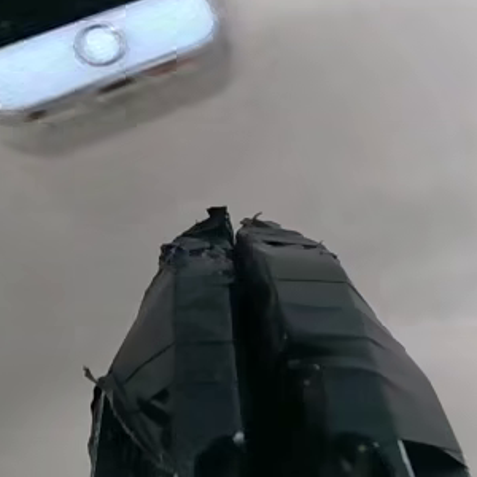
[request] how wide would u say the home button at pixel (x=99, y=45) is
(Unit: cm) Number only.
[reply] 1.0
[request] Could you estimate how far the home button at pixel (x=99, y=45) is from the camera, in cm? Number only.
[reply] 13.5
